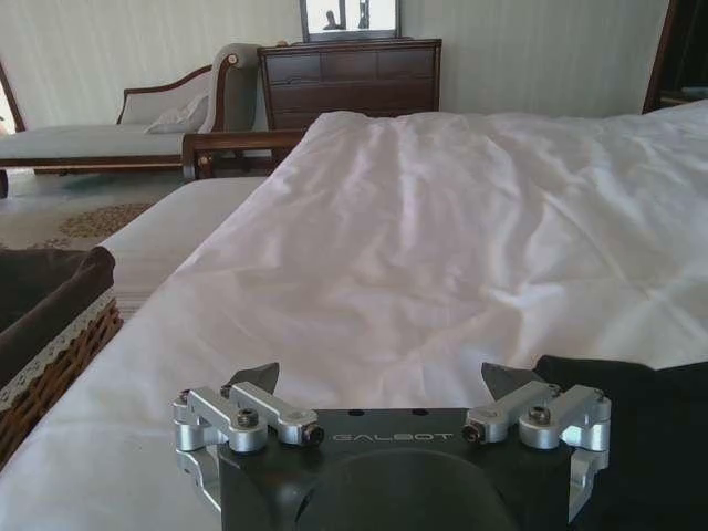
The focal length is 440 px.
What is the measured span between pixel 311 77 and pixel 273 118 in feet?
1.205

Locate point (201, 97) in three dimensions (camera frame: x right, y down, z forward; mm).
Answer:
(-956, -1082, 2711)

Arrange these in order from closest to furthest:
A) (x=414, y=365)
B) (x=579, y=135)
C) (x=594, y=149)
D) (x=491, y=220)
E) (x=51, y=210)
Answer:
1. (x=414, y=365)
2. (x=491, y=220)
3. (x=594, y=149)
4. (x=579, y=135)
5. (x=51, y=210)

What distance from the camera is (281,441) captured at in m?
0.128

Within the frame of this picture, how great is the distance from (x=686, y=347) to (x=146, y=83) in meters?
3.769

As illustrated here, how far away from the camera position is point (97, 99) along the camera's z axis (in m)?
3.325

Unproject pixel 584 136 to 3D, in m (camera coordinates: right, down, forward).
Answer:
(0.581, -0.341, 1.097)

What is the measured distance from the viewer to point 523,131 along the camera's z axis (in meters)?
1.153

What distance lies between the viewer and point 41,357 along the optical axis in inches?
13.18

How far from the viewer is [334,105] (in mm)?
2859

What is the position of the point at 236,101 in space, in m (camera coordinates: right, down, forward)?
(-0.767, -1.096, 2.804)

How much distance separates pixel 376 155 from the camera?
3.128 ft

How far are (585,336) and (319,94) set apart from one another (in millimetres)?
2792

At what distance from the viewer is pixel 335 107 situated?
9.402ft

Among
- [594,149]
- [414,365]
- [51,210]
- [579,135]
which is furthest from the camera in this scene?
[51,210]

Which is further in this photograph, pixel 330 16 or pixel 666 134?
pixel 330 16

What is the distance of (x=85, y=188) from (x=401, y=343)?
344.6cm

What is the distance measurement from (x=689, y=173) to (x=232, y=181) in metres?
1.256

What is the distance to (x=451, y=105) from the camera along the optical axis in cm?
325.3

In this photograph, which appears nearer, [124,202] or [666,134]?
[666,134]

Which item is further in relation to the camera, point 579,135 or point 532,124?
point 532,124

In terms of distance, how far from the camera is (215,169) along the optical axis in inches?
112.66

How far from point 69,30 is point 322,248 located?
12.190ft
